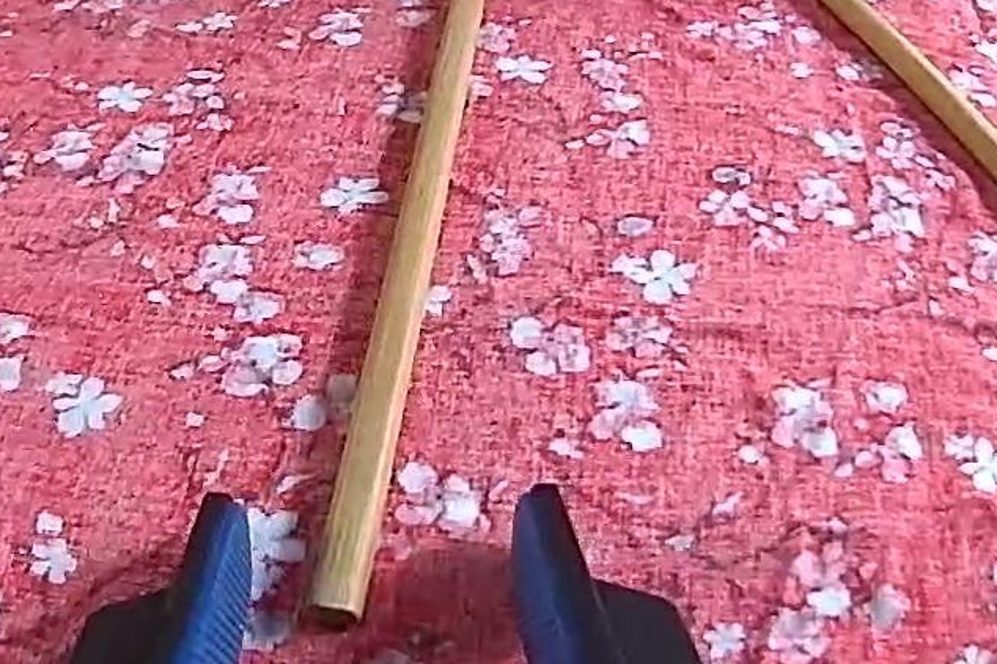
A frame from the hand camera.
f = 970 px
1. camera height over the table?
approximately 12.3 centimetres
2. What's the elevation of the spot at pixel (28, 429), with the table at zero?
approximately 0.0 centimetres
